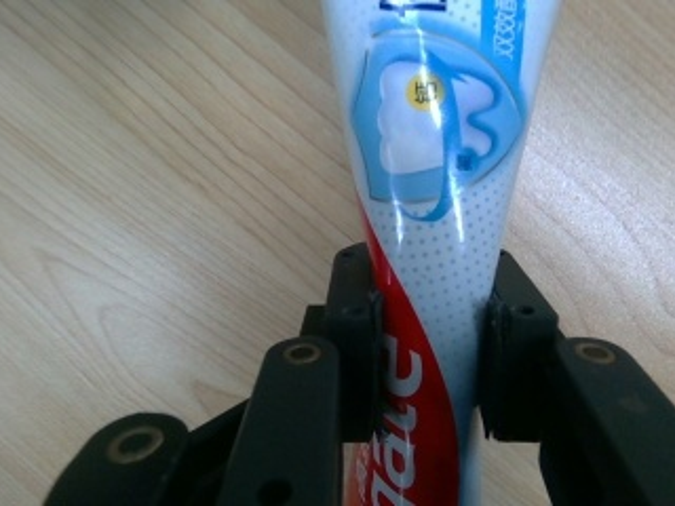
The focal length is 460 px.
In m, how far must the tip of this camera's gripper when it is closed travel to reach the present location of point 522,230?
0.053

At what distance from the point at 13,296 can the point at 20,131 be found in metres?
0.059

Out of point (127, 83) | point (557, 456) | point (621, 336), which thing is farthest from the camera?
point (127, 83)

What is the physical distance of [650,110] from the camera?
132 millimetres

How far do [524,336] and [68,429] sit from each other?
0.576 feet

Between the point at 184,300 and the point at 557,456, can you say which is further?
the point at 184,300

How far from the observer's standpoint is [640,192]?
134 millimetres

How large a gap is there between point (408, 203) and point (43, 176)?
153 mm

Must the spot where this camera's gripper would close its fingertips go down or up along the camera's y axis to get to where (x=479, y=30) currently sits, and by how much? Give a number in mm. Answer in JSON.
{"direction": "up", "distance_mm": 39}

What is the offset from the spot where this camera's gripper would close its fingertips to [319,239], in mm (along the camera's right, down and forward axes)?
(-25, -11, 44)

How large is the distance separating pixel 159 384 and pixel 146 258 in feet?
0.150

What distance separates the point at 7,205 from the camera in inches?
6.92

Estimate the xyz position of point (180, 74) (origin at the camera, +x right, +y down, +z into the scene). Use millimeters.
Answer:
(-53, -60, 160)

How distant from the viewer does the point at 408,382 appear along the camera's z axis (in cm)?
8.1

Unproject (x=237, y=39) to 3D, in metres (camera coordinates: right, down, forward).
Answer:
(-0.033, -0.071, 0.155)

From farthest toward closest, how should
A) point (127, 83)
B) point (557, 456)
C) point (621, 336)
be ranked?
point (127, 83) → point (621, 336) → point (557, 456)

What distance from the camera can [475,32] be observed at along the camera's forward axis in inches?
2.59

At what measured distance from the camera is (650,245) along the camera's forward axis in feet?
0.443

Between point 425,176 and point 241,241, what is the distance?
10.0cm

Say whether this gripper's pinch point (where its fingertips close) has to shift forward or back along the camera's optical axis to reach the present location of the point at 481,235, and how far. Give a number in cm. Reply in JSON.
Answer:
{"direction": "back", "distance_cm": 3.6}

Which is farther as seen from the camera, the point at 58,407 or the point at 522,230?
the point at 58,407

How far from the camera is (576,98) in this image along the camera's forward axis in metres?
0.136

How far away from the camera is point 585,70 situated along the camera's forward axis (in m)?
0.135

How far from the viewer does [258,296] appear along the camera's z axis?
16.1 cm

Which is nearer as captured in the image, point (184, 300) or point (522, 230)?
point (522, 230)

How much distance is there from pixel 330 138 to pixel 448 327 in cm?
9.2

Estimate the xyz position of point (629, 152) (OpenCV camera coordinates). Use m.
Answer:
(0.091, -0.031, 0.134)
